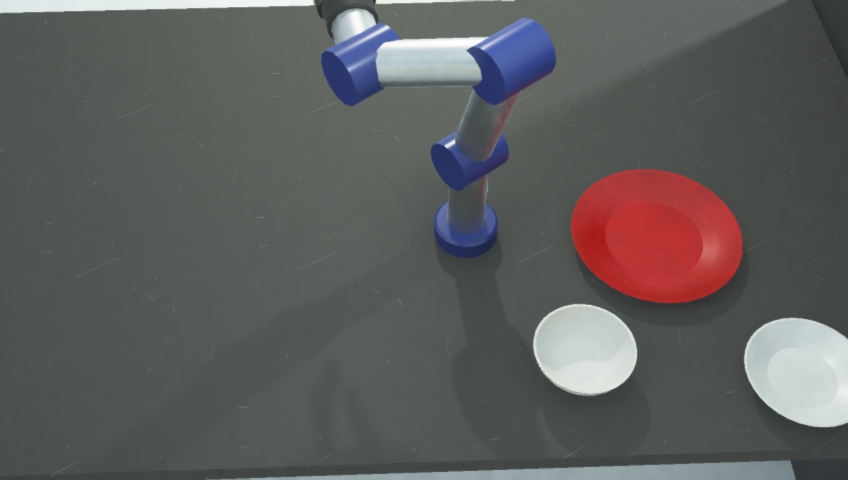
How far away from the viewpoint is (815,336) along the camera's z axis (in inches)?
49.24

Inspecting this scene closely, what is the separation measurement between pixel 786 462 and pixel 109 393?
4.555ft

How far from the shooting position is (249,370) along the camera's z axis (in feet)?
4.063

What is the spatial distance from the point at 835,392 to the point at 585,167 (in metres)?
0.498

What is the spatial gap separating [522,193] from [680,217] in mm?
244

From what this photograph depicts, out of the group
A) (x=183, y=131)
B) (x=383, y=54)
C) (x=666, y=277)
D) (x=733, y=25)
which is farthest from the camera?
(x=733, y=25)

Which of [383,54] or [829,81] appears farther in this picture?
[829,81]

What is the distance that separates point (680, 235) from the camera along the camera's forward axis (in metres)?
1.372

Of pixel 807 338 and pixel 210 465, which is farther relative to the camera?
pixel 807 338

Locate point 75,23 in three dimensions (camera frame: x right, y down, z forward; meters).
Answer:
(-0.646, -0.401, 1.685)

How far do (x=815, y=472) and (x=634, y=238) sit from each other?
0.768 m

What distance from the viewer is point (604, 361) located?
1239 millimetres

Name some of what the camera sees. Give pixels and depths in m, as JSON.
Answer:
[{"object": "bowl", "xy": [585, 349], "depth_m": 1.252}]

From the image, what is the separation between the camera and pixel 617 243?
1363 mm

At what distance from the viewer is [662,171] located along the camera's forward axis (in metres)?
1.429

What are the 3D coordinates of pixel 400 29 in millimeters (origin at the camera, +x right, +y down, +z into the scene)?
(-43, -387, 1671)

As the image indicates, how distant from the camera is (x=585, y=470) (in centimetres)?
189.3

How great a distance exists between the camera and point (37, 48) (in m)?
1.643
